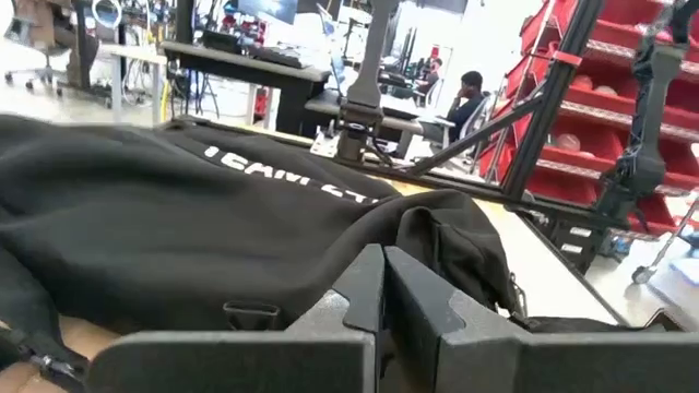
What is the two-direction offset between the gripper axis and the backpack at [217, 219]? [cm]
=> left: 12.3, down: 6.1
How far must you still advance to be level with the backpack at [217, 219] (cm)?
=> 17.4
